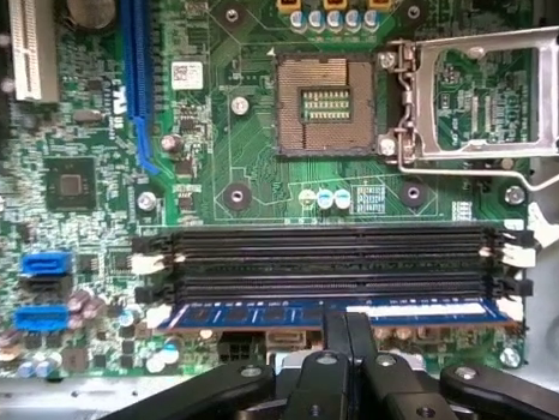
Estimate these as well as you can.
* **distance camera to pixel [379, 367]:** 115 mm
* **pixel [222, 307] to pixel [106, 120] straight line:** 93 mm
* **lens-to-pixel [316, 34] distance:** 194 mm
* **spatial distance pixel [379, 367] to pixel [19, 220]:** 173 mm
* **distance from pixel [112, 174] to pixel [163, 357]:** 82 mm
